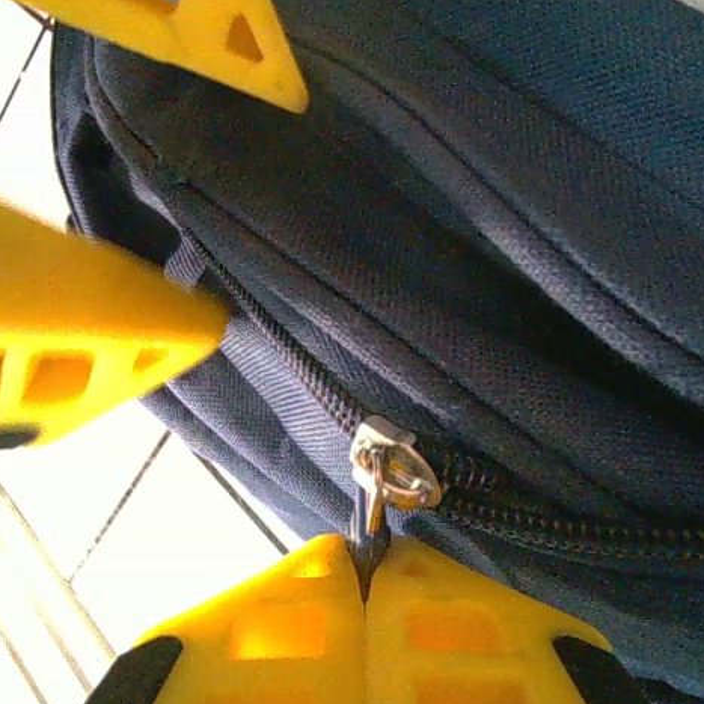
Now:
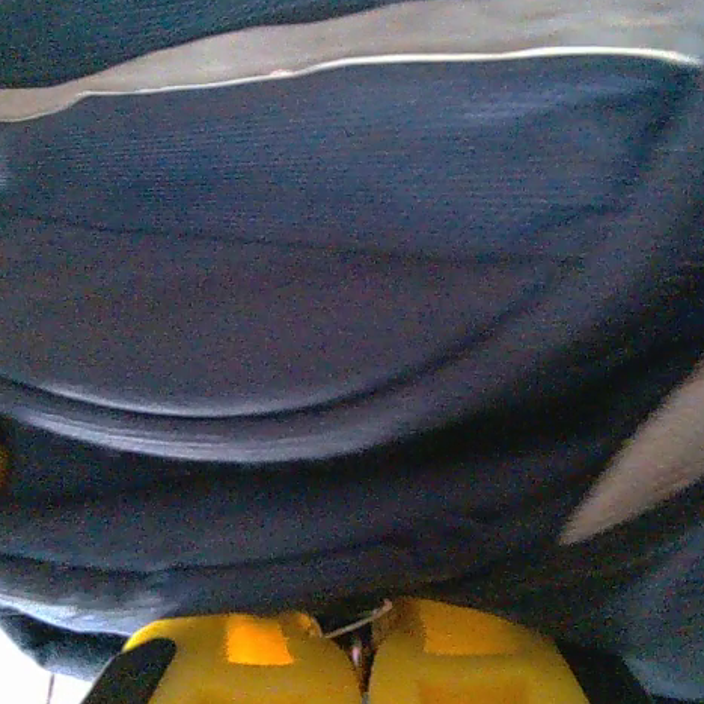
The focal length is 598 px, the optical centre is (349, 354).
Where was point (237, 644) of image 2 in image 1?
on the gripper
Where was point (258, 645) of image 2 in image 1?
on the gripper
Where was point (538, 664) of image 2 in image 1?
on the gripper
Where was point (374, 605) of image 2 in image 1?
on the gripper
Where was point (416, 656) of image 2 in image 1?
on the gripper
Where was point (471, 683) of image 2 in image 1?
on the gripper
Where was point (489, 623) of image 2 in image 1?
on the gripper
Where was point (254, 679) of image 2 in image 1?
on the gripper
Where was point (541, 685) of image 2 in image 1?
on the gripper
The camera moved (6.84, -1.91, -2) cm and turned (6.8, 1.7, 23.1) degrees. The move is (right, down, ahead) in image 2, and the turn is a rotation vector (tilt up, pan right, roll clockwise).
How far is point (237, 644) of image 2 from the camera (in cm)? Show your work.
In image 1: it moves with the camera, so can't triangulate
Estimated depth ≈ 6.3 cm
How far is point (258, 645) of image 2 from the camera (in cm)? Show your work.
In image 1: it moves with the camera, so can't triangulate
Estimated depth ≈ 6.2 cm
